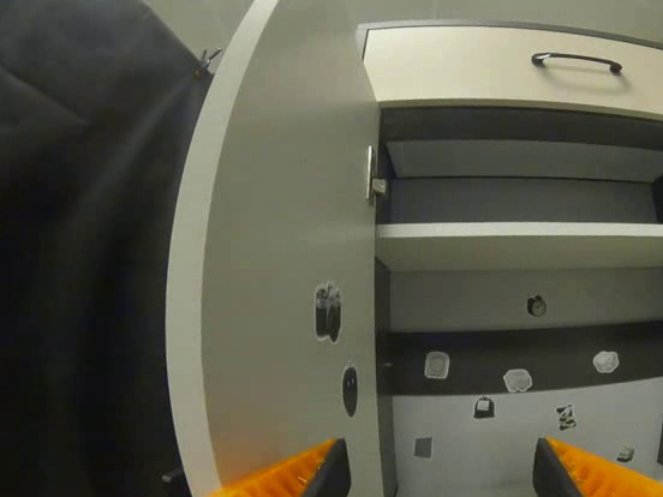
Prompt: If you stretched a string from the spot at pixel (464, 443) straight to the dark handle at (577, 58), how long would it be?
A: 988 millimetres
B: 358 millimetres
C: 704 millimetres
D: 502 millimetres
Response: C: 704 millimetres

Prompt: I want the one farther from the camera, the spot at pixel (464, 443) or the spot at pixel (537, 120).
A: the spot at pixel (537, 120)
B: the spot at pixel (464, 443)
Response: B: the spot at pixel (464, 443)

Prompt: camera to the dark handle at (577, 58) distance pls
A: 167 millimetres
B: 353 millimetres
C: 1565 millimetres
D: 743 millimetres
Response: B: 353 millimetres

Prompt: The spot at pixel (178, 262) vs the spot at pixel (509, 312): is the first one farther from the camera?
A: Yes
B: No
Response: B: No

